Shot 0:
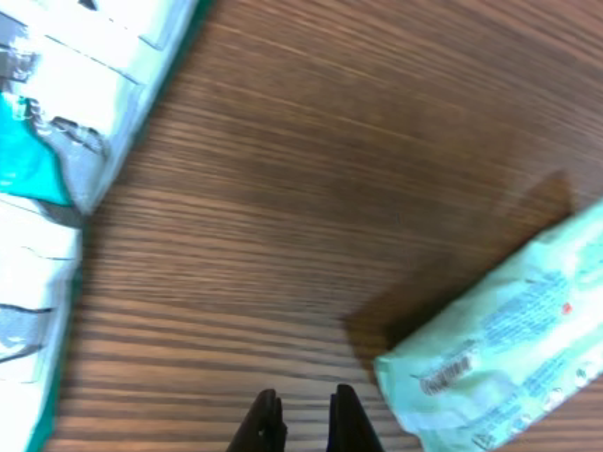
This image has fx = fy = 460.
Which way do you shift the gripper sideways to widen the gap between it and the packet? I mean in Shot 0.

Left.

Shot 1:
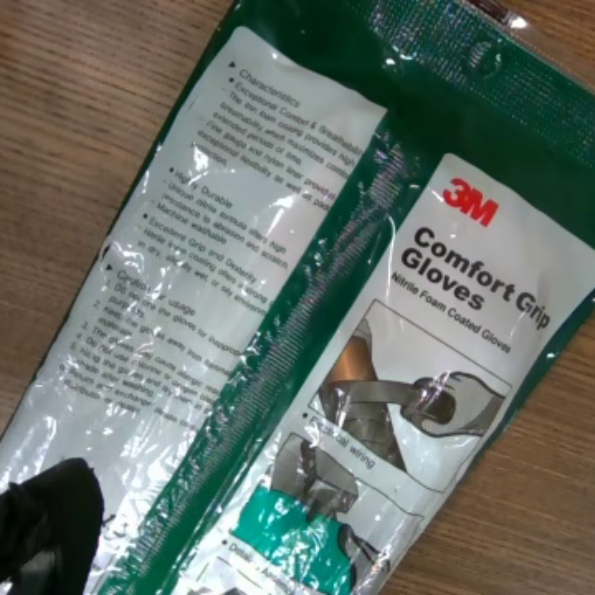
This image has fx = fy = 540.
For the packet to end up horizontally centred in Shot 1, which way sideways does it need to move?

Left.

